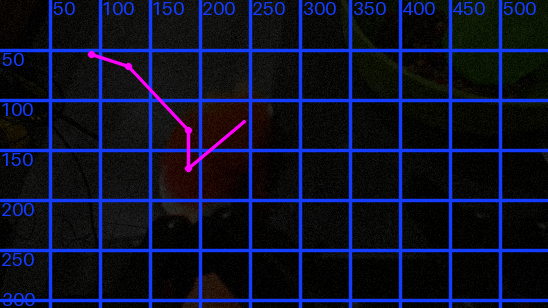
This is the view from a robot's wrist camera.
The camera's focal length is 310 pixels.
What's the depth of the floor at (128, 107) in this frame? about 141.7 cm
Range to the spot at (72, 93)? about 149.5 cm
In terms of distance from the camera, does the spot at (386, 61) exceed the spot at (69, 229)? no
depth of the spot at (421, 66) about 25.9 cm
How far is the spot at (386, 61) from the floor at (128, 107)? about 144.0 cm
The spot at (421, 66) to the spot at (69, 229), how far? about 140.1 cm
